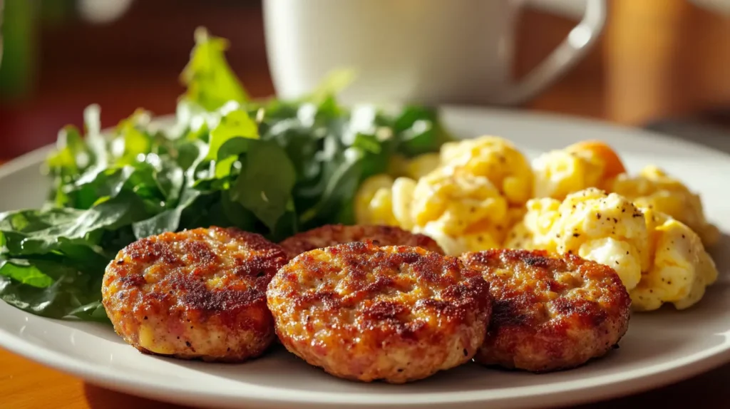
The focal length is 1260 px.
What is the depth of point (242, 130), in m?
0.471
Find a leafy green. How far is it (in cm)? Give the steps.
Location: (211, 73)
Opposite edges: (198, 28), (219, 106)
Span in pixels = √((219 - 198)² + (106 - 28)²) = 81 px
Physical span ≈ 3.7 cm
Distance from the camera = focal length × physical span / span in pixels = 1260 × 3.7 / 81 = 57.6 cm
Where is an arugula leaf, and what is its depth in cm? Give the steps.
Location: (265, 182)
Opposite edges: (266, 140), (266, 226)
Span in pixels = 226 - 140 = 86 px
Physical span ≈ 3.1 cm
Distance from the camera = focal length × physical span / span in pixels = 1260 × 3.1 / 86 = 45.4 cm
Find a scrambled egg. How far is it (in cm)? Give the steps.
Location: (621, 245)
Opposite edges: (527, 209), (715, 280)
Span in pixels = √((715 - 527)² + (280 - 209)²) = 201 px
Physical span ≈ 6.4 cm
Distance from the camera = focal length × physical span / span in pixels = 1260 × 6.4 / 201 = 40.1 cm
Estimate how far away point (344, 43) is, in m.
0.625
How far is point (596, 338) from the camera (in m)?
0.354
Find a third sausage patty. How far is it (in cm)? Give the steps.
Location: (549, 309)
Opposite edges: (463, 262), (627, 321)
Span in pixels = √((627 - 463)² + (321 - 262)²) = 174 px
Physical span ≈ 5.0 cm
Distance from the camera = focal length × physical span / span in pixels = 1260 × 5.0 / 174 = 36.2 cm
